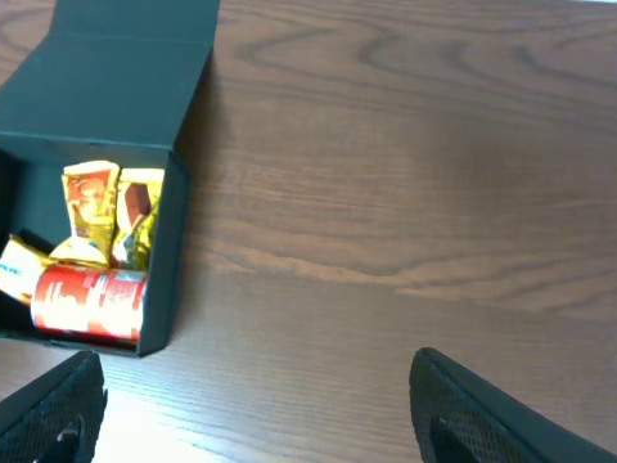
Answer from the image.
- Is the yellow foil packet @ [25, 263] inside 7 inches of the manipulator's finger tips?
(A) Yes (B) No
- (B)
